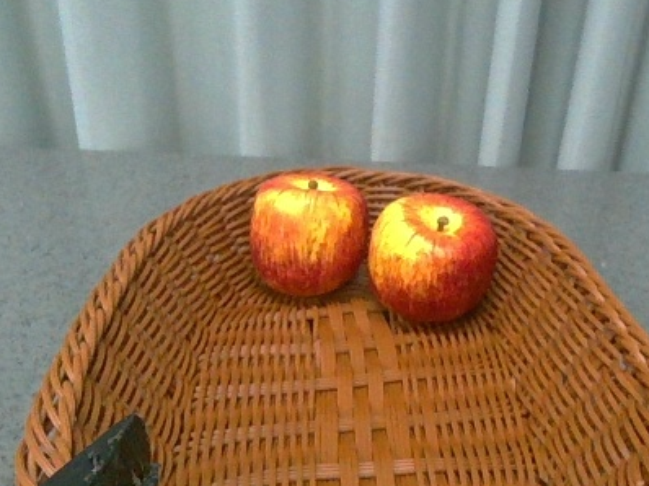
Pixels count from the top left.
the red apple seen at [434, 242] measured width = 7 cm
